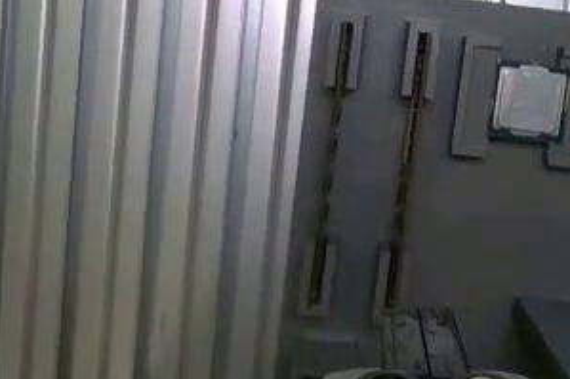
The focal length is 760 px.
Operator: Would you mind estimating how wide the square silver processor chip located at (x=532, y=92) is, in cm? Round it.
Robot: I'd estimate 3 cm.
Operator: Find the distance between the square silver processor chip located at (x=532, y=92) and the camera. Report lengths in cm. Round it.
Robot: Maybe 36 cm.
